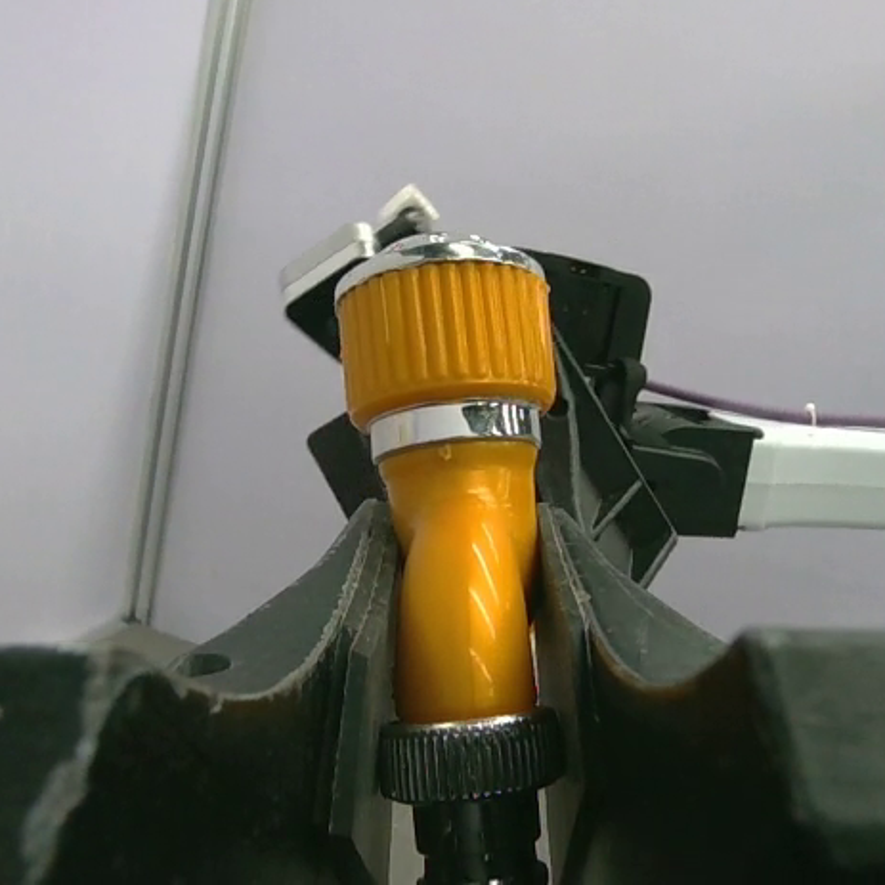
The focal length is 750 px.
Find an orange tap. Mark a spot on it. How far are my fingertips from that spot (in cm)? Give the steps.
Where the fingertips would meet: at (470, 522), depth ≈ 14.9 cm
Orange tap: at (440, 316), depth ≈ 12.3 cm
Forward = object depth − fingertip depth = 12.3 − 14.9 = -2.6 cm
Right of the fingertips ≈ -0.4 cm
Down from the fingertips ≈ -3.7 cm
Total distance = √(forward² + right² + down²) = √((-2.6)² + (-0.4)² + (-3.7)²) = 4.5 cm
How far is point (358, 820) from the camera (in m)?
0.088
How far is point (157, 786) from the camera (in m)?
0.042
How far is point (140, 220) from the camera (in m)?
0.814
